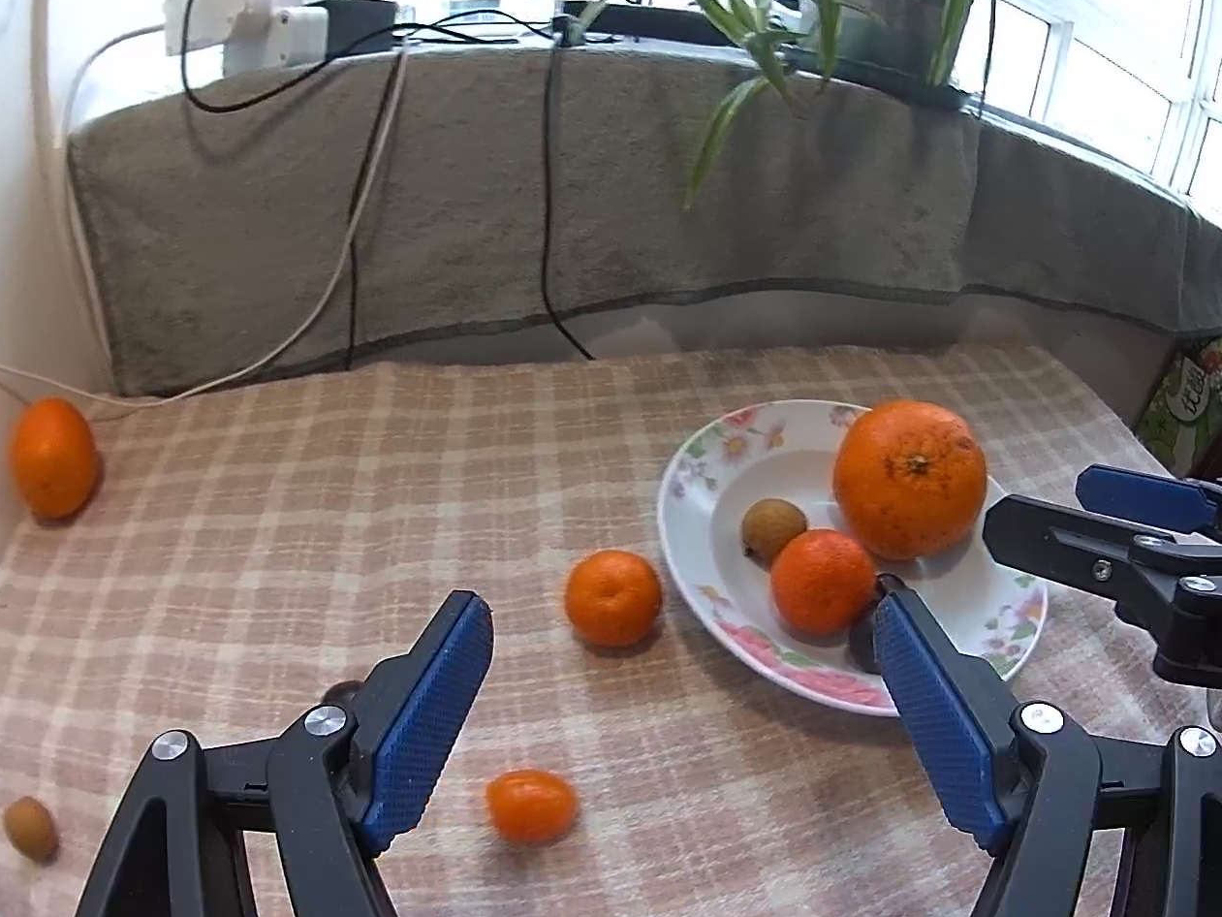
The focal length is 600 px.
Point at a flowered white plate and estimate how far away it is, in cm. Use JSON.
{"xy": [696, 493], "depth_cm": 25.9}
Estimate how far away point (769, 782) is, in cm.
18.1
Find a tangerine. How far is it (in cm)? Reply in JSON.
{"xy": [822, 583], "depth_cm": 21.1}
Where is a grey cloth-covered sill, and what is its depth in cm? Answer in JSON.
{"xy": [599, 183], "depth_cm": 33.4}
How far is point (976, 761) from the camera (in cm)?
6.6
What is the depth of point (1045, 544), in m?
0.127
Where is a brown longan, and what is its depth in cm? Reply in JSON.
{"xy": [773, 527], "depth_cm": 24.7}
